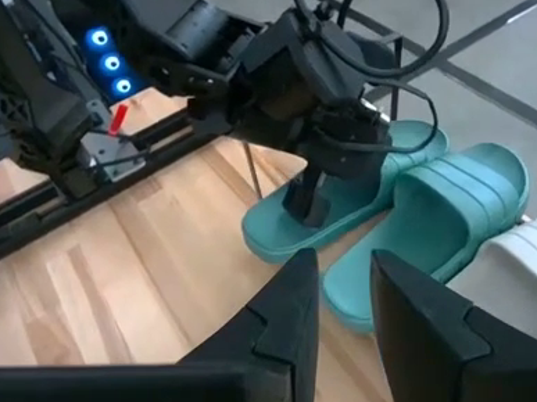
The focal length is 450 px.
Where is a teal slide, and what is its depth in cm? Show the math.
Location: (462, 193)
Edges: (394, 198), (459, 272)
Span in pixels = √((459 - 394)² + (272 - 198)²) = 98 px
Real span ≈ 9.6 cm
Distance from the camera = focal length × real span / span in pixels = 450 × 9.6 / 98 = 44.1 cm
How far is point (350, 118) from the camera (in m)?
0.380
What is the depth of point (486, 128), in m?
1.896
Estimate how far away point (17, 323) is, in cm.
50.9
